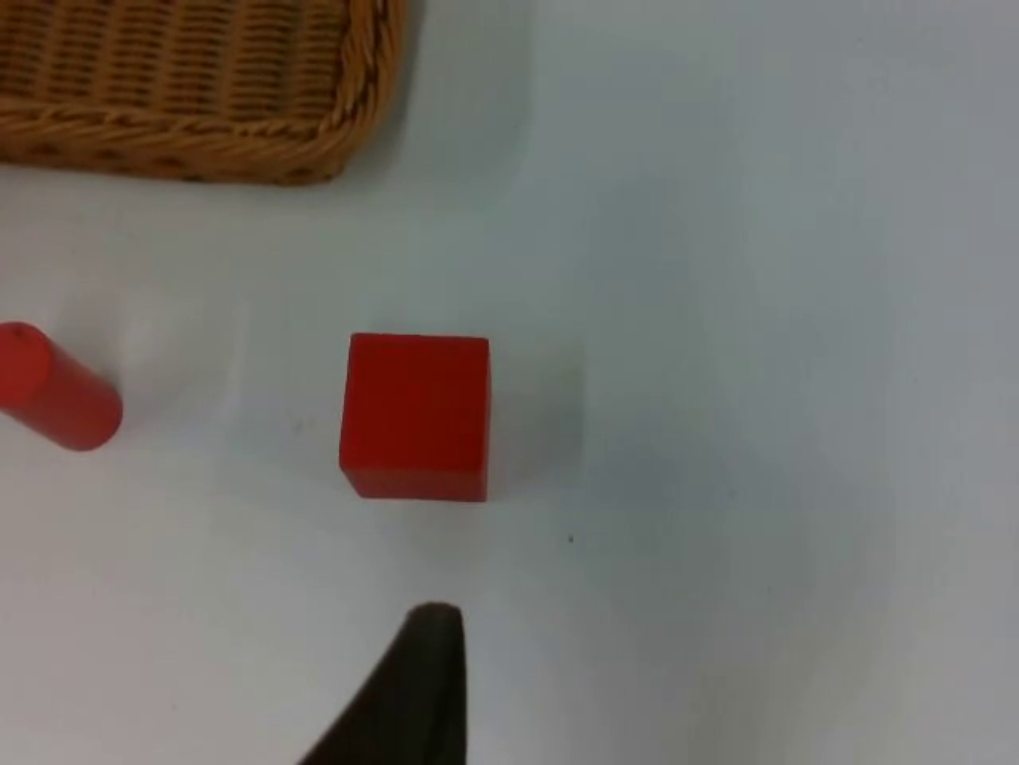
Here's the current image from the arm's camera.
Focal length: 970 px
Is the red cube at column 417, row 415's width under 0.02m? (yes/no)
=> no
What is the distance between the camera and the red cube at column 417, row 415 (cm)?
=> 32.2cm
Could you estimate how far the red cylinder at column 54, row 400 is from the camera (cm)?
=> 32.7cm
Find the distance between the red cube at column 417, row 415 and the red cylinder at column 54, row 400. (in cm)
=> 12.1cm
